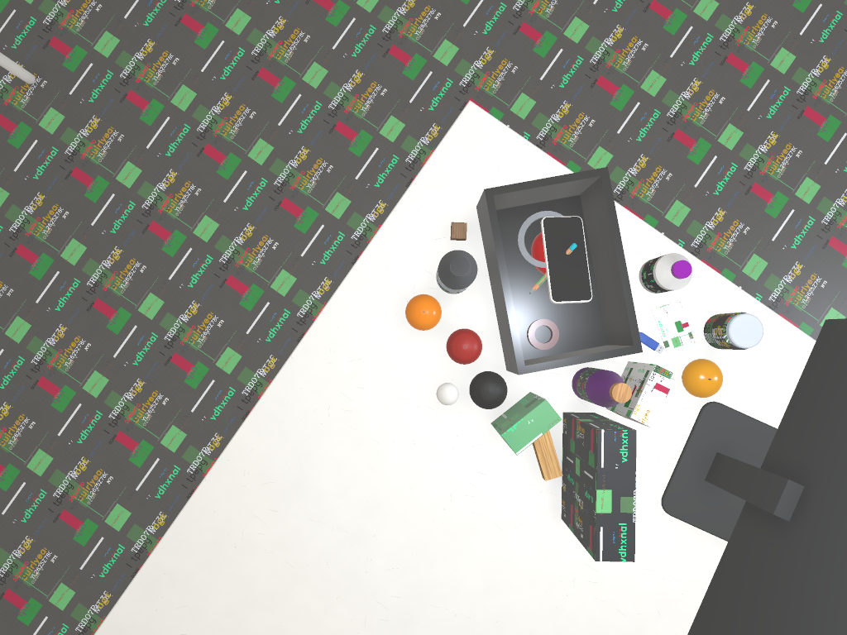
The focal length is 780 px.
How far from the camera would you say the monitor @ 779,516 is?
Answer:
1.13 meters
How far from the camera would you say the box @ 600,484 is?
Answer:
1.14 meters
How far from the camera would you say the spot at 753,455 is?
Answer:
1.40 meters
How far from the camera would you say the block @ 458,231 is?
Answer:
1.39 meters
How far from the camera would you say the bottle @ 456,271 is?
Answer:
1.21 meters
